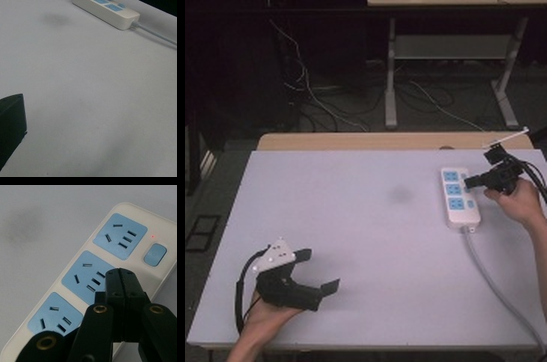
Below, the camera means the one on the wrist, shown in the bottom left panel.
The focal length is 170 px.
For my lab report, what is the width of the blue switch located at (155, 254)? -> Roughly 1.1 centimetres
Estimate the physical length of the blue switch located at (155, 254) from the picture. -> Roughly 1.8 centimetres
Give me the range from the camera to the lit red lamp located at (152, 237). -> Roughly 13.0 centimetres
